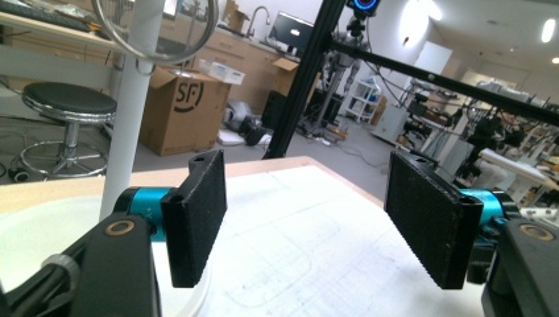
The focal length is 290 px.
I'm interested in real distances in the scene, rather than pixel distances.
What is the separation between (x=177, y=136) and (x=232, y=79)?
0.548 m

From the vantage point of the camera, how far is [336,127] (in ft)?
13.194

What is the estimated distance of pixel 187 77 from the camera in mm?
1719

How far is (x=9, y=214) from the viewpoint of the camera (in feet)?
0.902

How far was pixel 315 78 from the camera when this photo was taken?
1447mm

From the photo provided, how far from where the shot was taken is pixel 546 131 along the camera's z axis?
10.612 ft

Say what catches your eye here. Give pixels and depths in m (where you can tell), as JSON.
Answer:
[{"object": "pole", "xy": [127, 111], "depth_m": 0.213}, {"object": "ring", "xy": [154, 29]}]

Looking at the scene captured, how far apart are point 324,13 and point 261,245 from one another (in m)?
1.219

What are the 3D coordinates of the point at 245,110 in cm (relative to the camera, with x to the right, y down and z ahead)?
(-31.0, -44.3, 263.2)

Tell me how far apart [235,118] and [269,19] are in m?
1.563

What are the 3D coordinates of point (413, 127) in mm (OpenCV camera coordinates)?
(2090, -487, 4465)

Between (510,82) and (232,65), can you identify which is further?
(510,82)

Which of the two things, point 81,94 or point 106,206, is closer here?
point 106,206

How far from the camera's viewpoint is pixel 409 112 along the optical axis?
4.470m

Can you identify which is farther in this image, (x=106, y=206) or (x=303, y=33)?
(x=303, y=33)

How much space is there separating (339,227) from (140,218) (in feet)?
1.598

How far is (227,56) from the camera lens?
2.845 meters

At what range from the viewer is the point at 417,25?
460.9 cm
